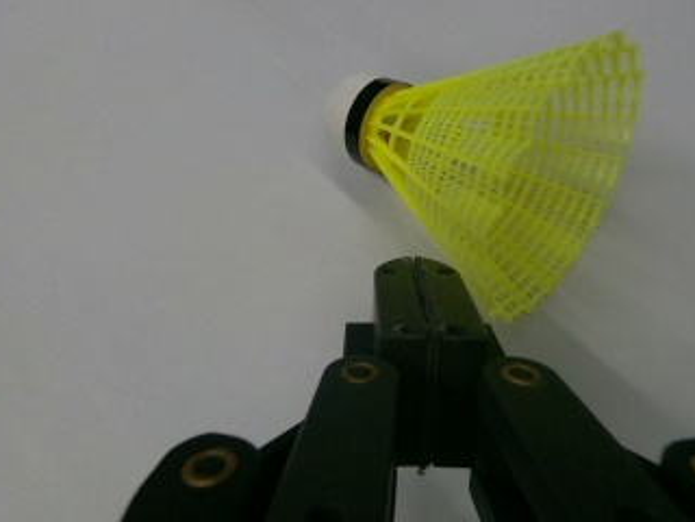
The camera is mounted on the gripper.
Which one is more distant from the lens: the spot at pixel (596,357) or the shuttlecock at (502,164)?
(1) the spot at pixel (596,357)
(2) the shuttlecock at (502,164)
1
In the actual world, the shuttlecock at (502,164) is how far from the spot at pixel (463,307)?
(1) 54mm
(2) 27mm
2
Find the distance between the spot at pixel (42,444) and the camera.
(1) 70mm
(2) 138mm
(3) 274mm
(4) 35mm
2
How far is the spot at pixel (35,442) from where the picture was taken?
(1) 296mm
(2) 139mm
2
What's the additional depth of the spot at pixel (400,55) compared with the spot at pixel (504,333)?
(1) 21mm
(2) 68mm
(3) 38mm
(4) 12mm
3
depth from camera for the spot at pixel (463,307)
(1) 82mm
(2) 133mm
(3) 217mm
1
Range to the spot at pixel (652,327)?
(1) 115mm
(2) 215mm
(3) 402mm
1
